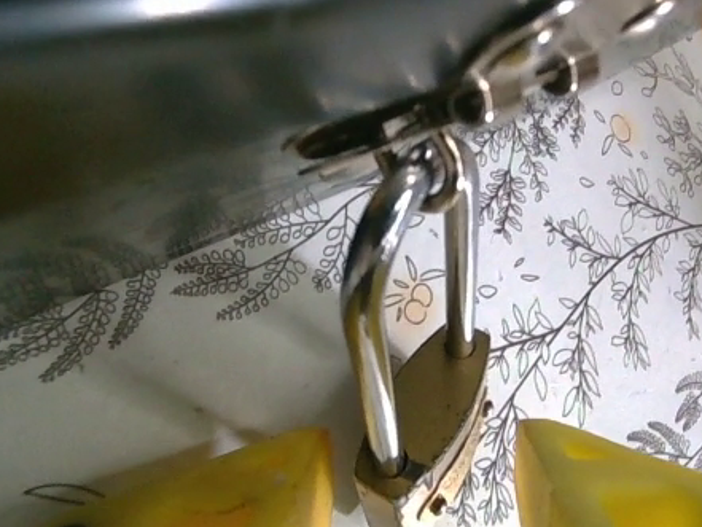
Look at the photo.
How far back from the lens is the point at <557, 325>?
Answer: Looks like 14.2cm.
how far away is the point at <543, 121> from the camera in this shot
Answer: Roughly 15.6cm.
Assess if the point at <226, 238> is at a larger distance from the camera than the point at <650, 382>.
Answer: no
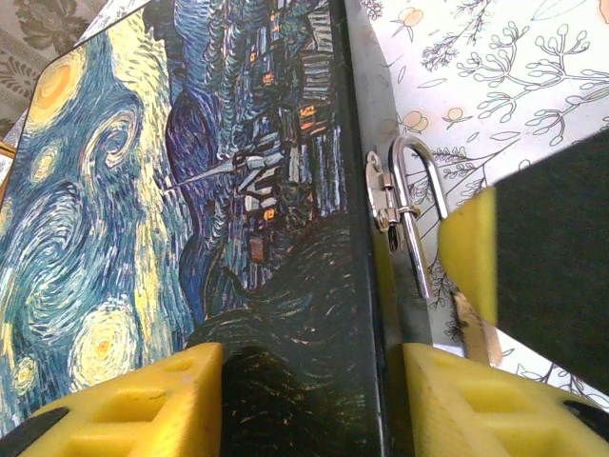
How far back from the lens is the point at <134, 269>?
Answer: Looks like 11.9cm.
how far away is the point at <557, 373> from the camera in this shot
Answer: Roughly 13.0cm.
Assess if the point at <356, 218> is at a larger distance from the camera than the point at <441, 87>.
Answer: no
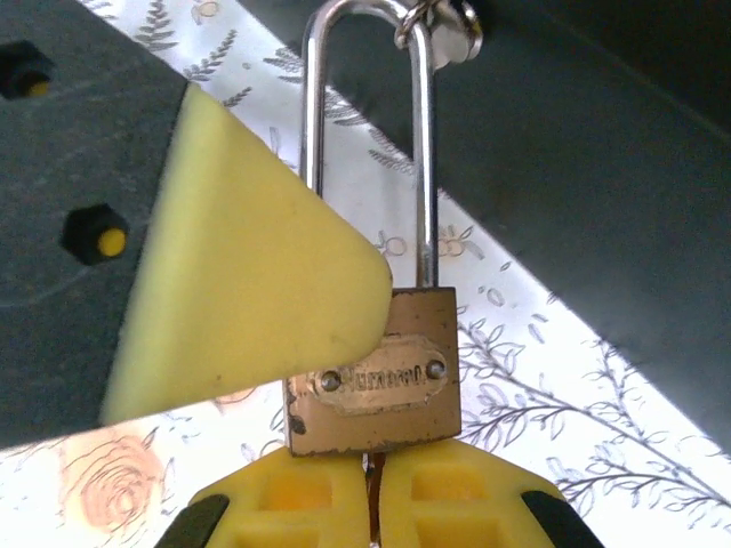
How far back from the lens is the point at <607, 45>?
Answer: Looks like 6.3cm.
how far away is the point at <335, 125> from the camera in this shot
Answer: Roughly 14.4cm.
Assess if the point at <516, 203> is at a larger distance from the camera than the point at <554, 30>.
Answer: yes
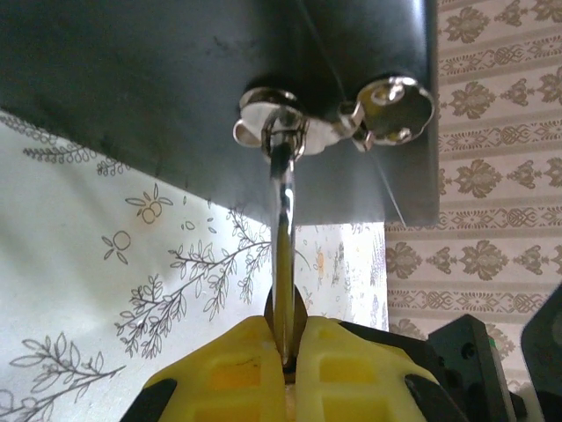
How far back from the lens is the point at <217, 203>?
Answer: Looks like 14.1cm.
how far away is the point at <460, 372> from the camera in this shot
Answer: Roughly 12.8cm.
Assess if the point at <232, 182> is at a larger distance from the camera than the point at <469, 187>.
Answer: no
